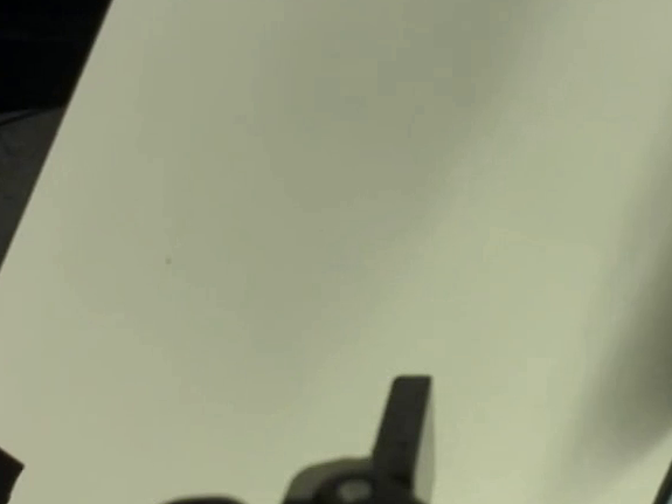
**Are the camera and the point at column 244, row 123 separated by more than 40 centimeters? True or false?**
False

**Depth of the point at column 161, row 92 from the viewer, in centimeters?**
23.8 centimeters

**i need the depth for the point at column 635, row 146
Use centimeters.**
19.4 centimeters

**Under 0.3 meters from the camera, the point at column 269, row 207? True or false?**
True

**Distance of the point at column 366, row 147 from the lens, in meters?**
0.220 meters

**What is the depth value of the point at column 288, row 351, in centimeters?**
24.4 centimeters

